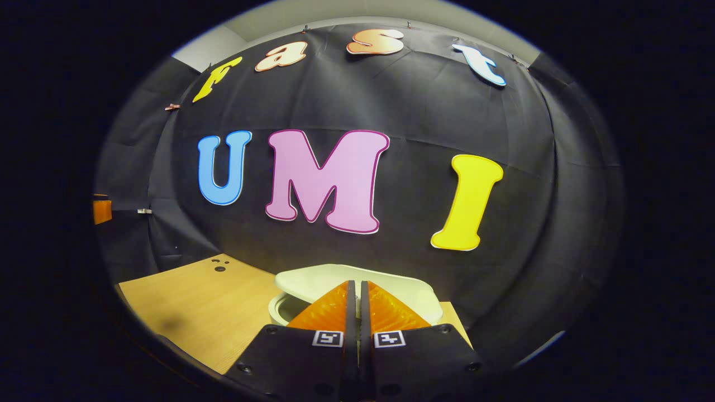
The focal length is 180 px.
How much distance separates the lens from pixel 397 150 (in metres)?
0.415

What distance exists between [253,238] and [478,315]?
0.984 meters

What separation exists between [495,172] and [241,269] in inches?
40.06

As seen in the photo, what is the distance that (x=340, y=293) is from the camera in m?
0.121

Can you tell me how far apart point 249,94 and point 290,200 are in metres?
0.494

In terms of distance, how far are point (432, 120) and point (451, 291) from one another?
60.5cm

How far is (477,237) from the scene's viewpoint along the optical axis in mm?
424

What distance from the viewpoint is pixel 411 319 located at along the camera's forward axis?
0.081 m

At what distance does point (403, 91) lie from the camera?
0.379 metres

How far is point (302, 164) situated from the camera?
462mm

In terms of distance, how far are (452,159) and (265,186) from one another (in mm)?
537

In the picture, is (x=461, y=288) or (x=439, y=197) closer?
(x=439, y=197)

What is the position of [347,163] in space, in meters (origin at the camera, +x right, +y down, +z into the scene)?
(-0.026, -0.123, 0.441)

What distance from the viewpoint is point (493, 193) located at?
1.265 ft

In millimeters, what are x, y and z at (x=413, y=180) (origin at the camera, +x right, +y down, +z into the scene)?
(139, -73, 424)

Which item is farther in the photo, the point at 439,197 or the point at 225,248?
the point at 225,248

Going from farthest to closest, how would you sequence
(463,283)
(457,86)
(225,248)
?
1. (225,248)
2. (463,283)
3. (457,86)

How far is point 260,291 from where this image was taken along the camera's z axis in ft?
1.667

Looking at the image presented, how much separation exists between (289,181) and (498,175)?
589mm

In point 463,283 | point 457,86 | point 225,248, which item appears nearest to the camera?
point 457,86

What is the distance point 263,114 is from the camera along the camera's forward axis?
450mm

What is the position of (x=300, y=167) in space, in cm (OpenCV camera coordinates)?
(-15.5, -12.1, 46.4)
